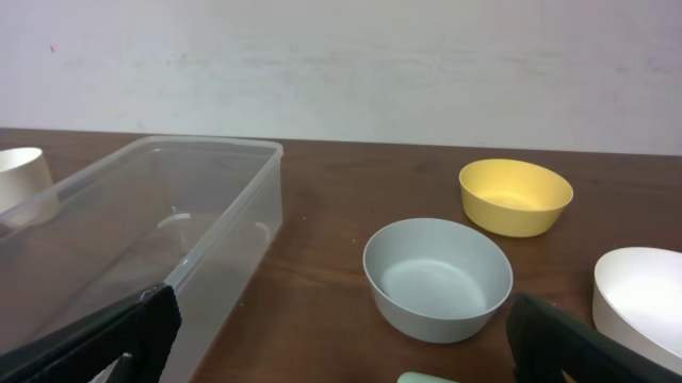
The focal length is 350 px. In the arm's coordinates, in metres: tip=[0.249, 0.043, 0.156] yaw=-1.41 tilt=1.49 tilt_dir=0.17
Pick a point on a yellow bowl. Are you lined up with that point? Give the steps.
Yellow bowl: pixel (517, 195)
Where the gripper would land if lowered straight down: below the picture
Offset right in the picture ≈ 0.214 m
Offset up in the picture ≈ 0.321 m
Picture right, in the arm's axes = (cos(yaw), sin(yaw)) = (cos(-1.41), sin(-1.41)) = (0.160, -0.987)
Picture up, in the arm's axes = (-sin(yaw), cos(yaw)) = (0.987, 0.160)
Move = offset right × picture right + offset up × picture up = 0.214 × (0.160, -0.987) + 0.321 × (0.987, 0.160) = (0.351, -0.160) m
New position = tip + move = (0.249, 0.043) + (0.351, -0.160) = (0.600, -0.117) m
Length of the move = √(0.351² + (-0.160)²) = 0.386 m
Lined up (within 0.02 m)? 0.386 ≥ 0.02, so no
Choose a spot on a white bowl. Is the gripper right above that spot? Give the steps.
White bowl: pixel (637, 271)
Where the gripper would land if lowered straight down: below the picture
Offset right in the picture ≈ 0.239 m
Offset up in the picture ≈ 0.157 m
Picture right, in the arm's axes = (cos(yaw), sin(yaw)) = (cos(-1.41), sin(-1.41)) = (0.160, -0.987)
Picture up, in the arm's axes = (-sin(yaw), cos(yaw)) = (0.987, 0.160)
Move = offset right × picture right + offset up × picture up = 0.239 × (0.160, -0.987) + 0.157 × (0.987, 0.160) = (0.193, -0.211) m
New position = tip + move = (0.249, 0.043) + (0.193, -0.211) = (0.442, -0.168) m
Length of the move = √(0.193² + (-0.211)²) = 0.286 m
Lined up (within 0.02 m)? 0.286 ≥ 0.02, so no
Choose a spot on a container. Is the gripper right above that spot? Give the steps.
Container: pixel (437, 266)
Where the gripper would land if lowered straight down: below the picture
Offset right in the picture ≈ 0.083 m
Offset up in the picture ≈ 0.200 m
Picture right, in the arm's axes = (cos(yaw), sin(yaw)) = (cos(-1.41), sin(-1.41)) = (0.160, -0.987)
Picture up, in the arm's axes = (-sin(yaw), cos(yaw)) = (0.987, 0.160)
Move = offset right × picture right + offset up × picture up = 0.083 × (0.160, -0.987) + 0.200 × (0.987, 0.160) = (0.211, -0.050) m
New position = tip + move = (0.249, 0.043) + (0.211, -0.050) = (0.460, -0.007) m
Length of the move = √(0.211² + (-0.050)²) = 0.217 m
Lined up (within 0.02 m)? 0.217 ≥ 0.02, so no
